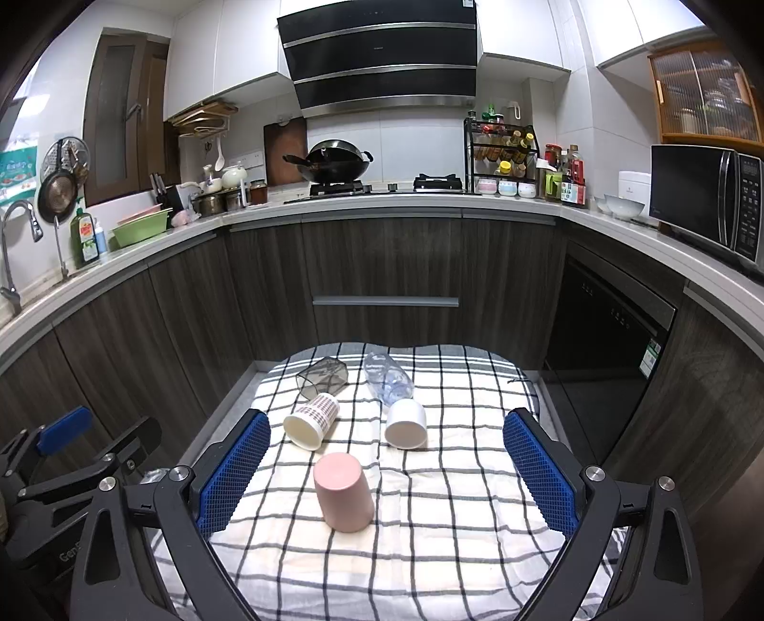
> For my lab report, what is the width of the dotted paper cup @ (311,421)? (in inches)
Roughly 2.6 in
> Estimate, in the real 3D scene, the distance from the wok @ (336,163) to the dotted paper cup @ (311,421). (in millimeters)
Roughly 1053 mm
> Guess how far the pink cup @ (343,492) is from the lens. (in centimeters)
Roughly 28.9 cm
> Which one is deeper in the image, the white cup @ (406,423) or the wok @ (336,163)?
The wok
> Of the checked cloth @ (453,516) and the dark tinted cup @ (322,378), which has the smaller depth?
The checked cloth
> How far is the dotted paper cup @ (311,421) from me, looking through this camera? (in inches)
Roughly 17.3 in
